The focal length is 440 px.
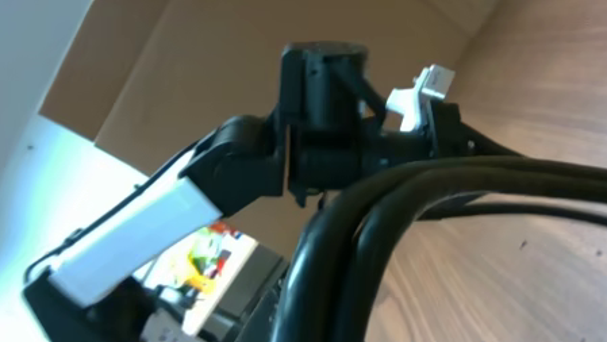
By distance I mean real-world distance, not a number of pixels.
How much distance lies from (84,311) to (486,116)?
0.676 m

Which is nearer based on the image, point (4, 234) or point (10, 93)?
point (10, 93)

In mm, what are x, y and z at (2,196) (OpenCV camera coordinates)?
(-1506, 128, 2181)

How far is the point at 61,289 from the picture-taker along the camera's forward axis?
0.405 metres

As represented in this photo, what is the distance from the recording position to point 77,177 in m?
2.181

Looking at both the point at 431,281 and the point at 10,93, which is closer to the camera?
the point at 431,281

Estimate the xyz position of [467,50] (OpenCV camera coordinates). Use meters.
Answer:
(0.367, -0.270, 0.968)

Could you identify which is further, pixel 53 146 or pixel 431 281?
pixel 53 146

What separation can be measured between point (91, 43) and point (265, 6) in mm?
383

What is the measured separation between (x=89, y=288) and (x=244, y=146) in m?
0.207

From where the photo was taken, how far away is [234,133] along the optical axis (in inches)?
13.97

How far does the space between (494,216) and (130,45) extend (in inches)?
30.95

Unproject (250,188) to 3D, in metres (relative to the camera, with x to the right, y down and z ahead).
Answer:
(-0.042, 0.014, 0.354)

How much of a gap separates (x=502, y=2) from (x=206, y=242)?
81.29 inches

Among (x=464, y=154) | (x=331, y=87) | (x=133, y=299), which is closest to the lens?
(x=331, y=87)

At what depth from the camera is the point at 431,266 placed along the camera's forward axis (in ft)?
2.267

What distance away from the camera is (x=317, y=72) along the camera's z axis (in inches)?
13.18

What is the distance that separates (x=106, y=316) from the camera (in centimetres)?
42.9

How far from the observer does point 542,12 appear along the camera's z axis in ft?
2.554

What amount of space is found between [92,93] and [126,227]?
0.689 metres

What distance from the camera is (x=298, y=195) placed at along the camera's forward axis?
374 mm

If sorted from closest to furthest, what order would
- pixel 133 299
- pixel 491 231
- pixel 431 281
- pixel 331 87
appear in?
pixel 331 87
pixel 133 299
pixel 491 231
pixel 431 281

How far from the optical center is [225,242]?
246.8 cm
